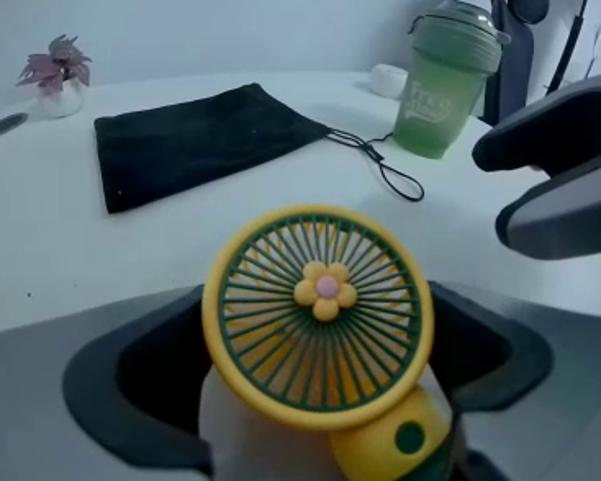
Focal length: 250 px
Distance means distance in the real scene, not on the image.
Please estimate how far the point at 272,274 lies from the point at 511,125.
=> 15.7 cm
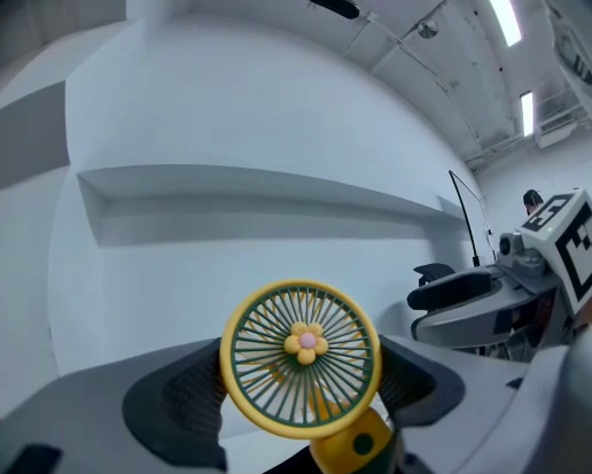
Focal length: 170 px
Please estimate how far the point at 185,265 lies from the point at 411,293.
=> 51.0 cm
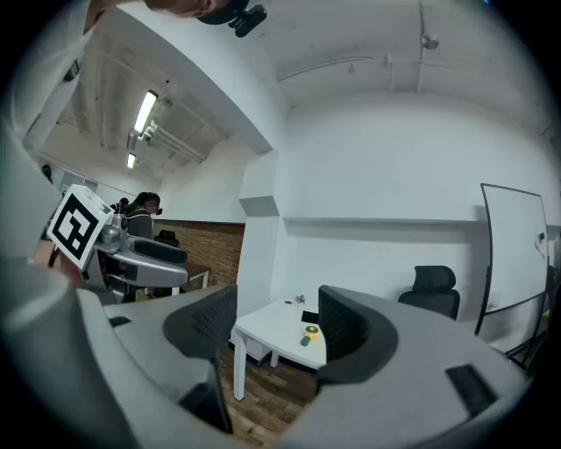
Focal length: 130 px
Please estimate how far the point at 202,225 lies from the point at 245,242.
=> 130.6 cm
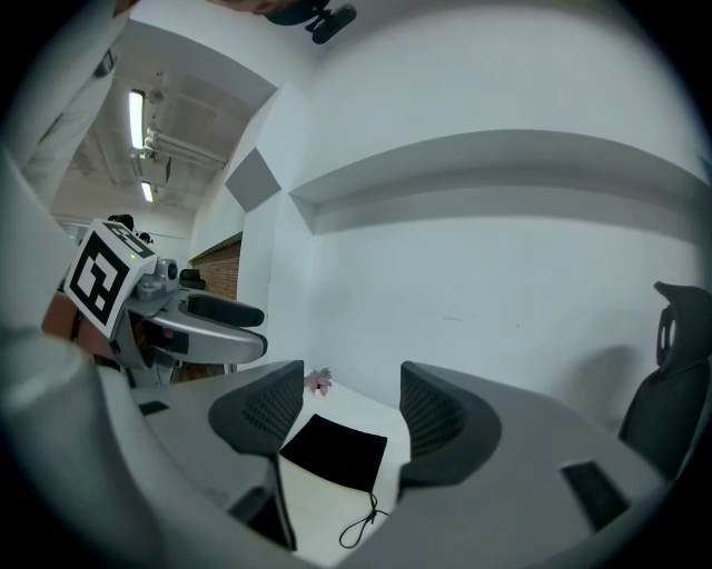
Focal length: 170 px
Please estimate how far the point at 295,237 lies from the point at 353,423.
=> 66.9 cm
